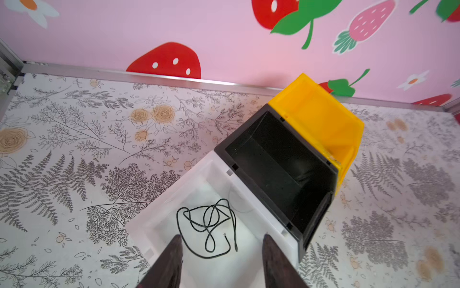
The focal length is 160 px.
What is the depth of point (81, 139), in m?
0.255
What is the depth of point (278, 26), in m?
0.294
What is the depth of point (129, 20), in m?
0.265
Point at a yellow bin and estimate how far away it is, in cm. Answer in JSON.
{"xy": [312, 111], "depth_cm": 33.2}
